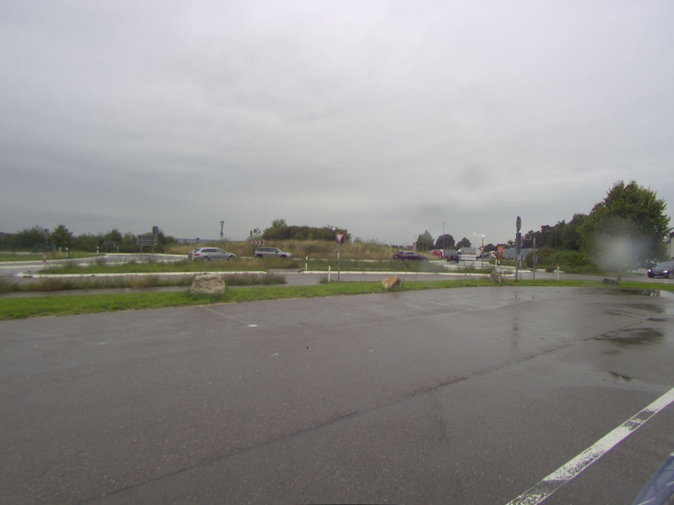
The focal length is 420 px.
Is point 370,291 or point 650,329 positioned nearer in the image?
point 650,329

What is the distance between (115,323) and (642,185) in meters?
26.4

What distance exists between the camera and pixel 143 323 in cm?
732

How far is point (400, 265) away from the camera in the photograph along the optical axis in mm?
39415

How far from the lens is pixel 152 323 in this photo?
738 cm

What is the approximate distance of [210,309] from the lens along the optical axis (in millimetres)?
8953

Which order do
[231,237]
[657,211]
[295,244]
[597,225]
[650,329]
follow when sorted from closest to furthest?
1. [650,329]
2. [657,211]
3. [597,225]
4. [295,244]
5. [231,237]

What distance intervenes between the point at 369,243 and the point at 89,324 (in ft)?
172

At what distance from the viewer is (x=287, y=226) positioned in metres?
68.5

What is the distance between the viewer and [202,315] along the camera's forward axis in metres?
8.23

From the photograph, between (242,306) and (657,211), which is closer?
(242,306)

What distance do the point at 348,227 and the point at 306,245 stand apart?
2107 centimetres

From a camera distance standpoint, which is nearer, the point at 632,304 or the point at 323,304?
the point at 323,304

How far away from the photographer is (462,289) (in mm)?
14221

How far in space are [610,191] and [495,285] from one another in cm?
1309

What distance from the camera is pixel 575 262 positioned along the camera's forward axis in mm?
48290

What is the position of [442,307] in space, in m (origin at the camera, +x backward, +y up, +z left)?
(-9.93, -1.27, -2.51)

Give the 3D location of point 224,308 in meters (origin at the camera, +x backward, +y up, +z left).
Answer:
(-9.05, -1.16, 2.41)

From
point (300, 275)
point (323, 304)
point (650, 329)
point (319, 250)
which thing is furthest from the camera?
point (319, 250)

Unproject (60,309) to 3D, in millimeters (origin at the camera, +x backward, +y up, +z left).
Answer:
(-8596, -1101, 5576)

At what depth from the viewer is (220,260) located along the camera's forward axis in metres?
37.7

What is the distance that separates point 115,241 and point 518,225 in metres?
69.9

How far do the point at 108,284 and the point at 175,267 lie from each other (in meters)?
11.3
